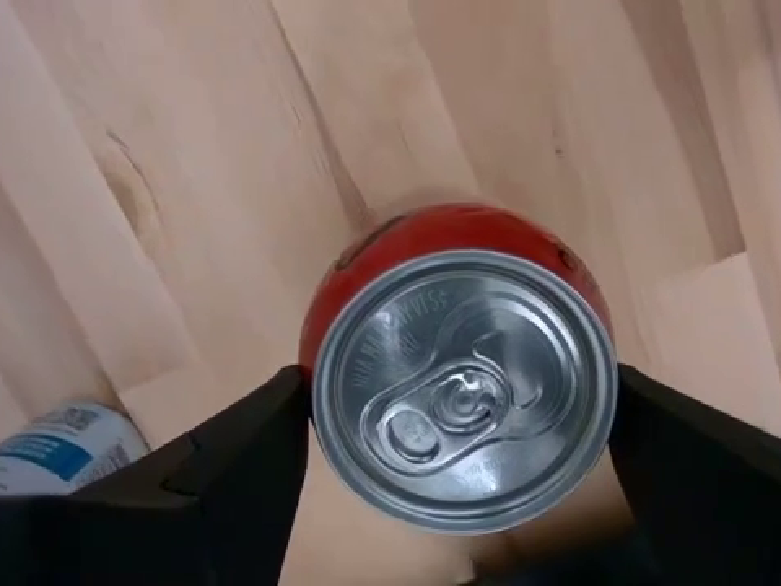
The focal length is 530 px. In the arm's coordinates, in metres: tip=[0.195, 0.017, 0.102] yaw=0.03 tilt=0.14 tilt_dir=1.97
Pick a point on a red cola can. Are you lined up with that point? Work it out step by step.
Red cola can: pixel (459, 383)
Where the gripper would land: (467, 386)
Gap right in the picture ≈ -0.002 m
Gap up in the picture ≈ 0.006 m
Picture right, in the arm's axes = (cos(yaw), sin(yaw)) = (cos(0.03), sin(0.03)) = (1.000, 0.030)
Picture up, in the arm's axes = (-sin(yaw), cos(yaw)) = (-0.030, 1.000)
Move = gap right * picture right + gap up * picture up = -0.002 * (1.000, 0.030) + 0.006 * (-0.030, 1.000) = (-0.002, 0.006) m
New position = tip + move = (0.195, 0.017) + (-0.002, 0.006) = (0.193, 0.023) m
Distance to move = sqrt((-0.002)^2 + 0.006^2) = 0.006 m
Lined up (within 0.02 m)? 0.006 < 0.02, so yes
